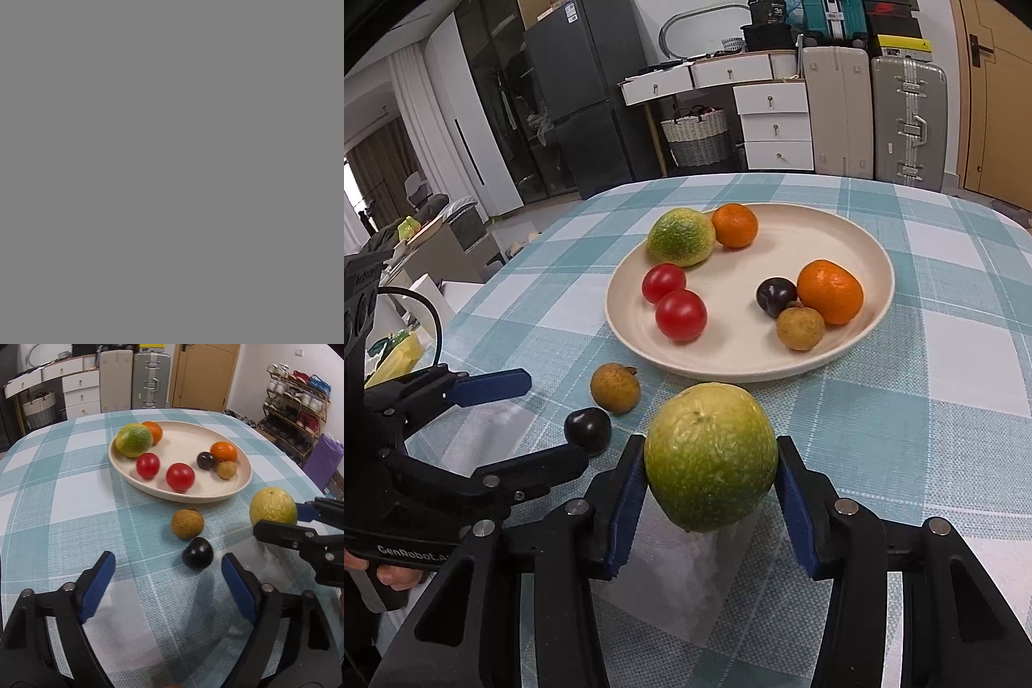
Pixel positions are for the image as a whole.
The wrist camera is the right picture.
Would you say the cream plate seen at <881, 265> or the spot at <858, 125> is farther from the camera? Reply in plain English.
Looking at the cream plate seen at <881, 265> and the spot at <858, 125>, the one further back is the spot at <858, 125>.
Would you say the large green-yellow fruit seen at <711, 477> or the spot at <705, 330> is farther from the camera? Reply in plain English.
Looking at the large green-yellow fruit seen at <711, 477> and the spot at <705, 330>, the one further back is the spot at <705, 330>.
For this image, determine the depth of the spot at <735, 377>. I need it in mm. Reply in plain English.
Seen from the camera, the spot at <735, 377> lies at a depth of 167 millimeters.
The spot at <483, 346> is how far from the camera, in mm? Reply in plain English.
The spot at <483, 346> is at a depth of 300 millimeters.
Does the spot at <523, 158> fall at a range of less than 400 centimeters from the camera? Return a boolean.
true
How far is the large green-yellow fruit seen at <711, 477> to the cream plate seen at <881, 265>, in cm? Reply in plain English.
The segment joining the large green-yellow fruit seen at <711, 477> and the cream plate seen at <881, 265> has a length of 20.2 centimeters.
